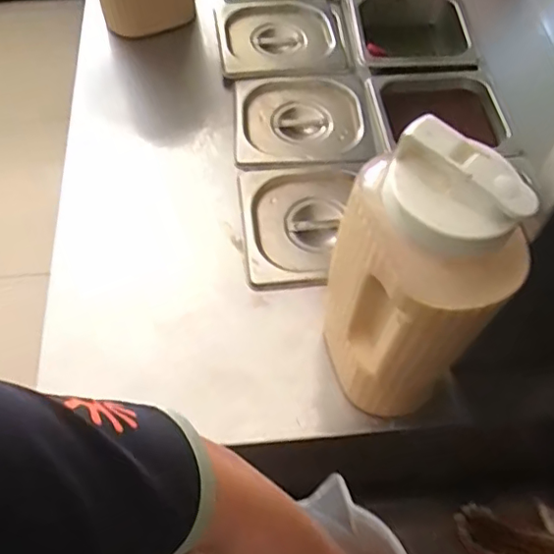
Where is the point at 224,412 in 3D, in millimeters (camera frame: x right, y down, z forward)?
(-50, 129, 539)

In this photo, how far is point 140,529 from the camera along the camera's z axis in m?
0.249

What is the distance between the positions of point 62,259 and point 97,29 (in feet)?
1.189

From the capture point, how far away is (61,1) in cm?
209.3

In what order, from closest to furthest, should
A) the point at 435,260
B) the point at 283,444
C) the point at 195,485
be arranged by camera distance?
the point at 195,485
the point at 435,260
the point at 283,444

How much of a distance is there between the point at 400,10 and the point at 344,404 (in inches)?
24.55

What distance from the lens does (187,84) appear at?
832mm

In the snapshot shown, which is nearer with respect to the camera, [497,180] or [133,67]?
[497,180]

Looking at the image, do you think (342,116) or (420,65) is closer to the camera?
(342,116)

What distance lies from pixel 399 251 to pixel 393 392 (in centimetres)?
17.2

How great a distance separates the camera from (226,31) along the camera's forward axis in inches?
31.62

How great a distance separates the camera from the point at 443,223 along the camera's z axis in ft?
1.118

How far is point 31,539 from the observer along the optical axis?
0.194m

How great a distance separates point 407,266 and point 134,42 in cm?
63.0

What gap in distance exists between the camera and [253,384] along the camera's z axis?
1.799ft

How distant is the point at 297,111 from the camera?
743 mm

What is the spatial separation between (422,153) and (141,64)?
22.98 inches

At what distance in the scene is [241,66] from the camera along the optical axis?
78.5cm

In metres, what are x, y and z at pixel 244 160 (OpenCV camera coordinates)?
(-0.040, -0.140, 0.680)

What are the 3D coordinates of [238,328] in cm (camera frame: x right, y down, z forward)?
(-3.9, 5.2, 57.5)

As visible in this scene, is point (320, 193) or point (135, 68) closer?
point (320, 193)

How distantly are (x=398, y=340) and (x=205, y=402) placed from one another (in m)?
0.223

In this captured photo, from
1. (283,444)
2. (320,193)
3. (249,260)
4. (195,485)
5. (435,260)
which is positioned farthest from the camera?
(320,193)
